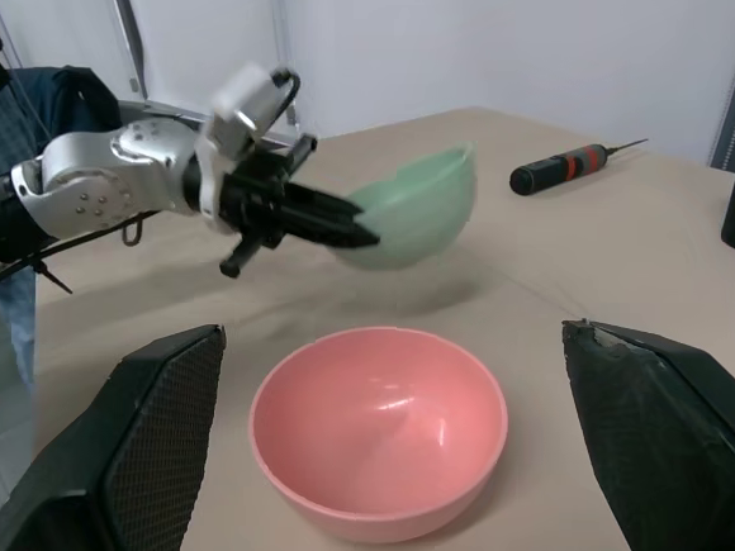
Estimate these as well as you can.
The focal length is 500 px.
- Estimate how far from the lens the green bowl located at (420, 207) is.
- 34.0 cm.
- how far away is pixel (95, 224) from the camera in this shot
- 34.3 cm.
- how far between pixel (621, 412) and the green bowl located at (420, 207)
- 27.0 cm.
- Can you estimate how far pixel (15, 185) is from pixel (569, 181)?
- 55.5 cm.
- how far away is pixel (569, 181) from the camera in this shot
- 60.5 cm.
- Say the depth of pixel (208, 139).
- 30.5 cm.
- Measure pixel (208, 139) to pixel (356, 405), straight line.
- 18.7 cm.
